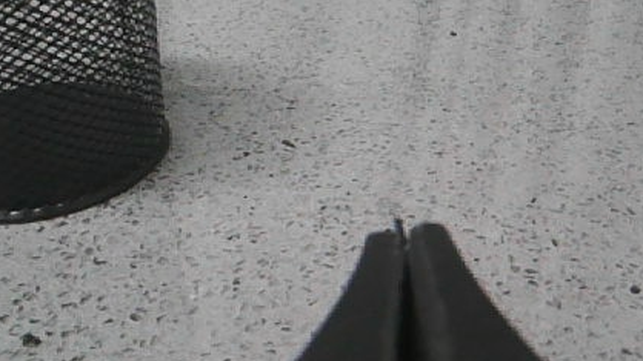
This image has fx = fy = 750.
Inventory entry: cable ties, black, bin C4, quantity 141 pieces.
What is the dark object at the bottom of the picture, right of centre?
the gripper's fingers

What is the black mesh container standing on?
a speckled grey surface

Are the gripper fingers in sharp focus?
No, the gripper fingers look blurry.

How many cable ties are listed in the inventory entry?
The entry lists 141 pieces.

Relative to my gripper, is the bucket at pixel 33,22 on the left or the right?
Left.

